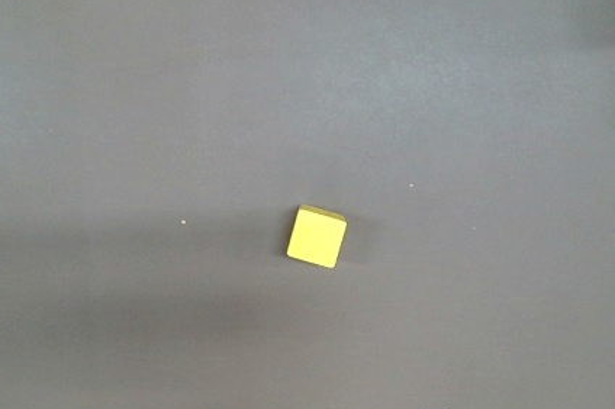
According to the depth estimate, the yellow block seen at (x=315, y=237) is 55.5 cm from the camera.
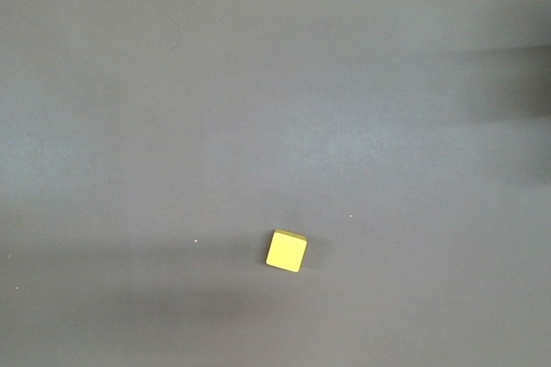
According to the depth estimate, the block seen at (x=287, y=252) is 55.5 cm from the camera.
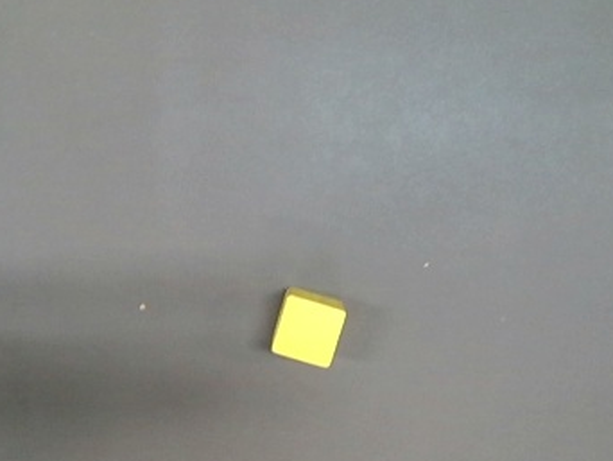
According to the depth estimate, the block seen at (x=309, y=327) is 55.4 cm from the camera.
